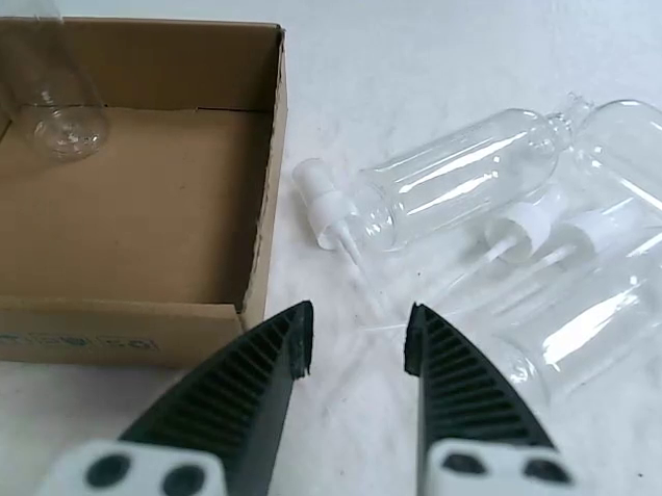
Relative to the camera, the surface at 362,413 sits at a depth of eighteen centimetres.
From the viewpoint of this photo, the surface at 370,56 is thirty-one centimetres away.
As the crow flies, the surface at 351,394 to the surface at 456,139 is sixteen centimetres.
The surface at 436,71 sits thirty centimetres from the camera.
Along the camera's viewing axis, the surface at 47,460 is seventeen centimetres out.
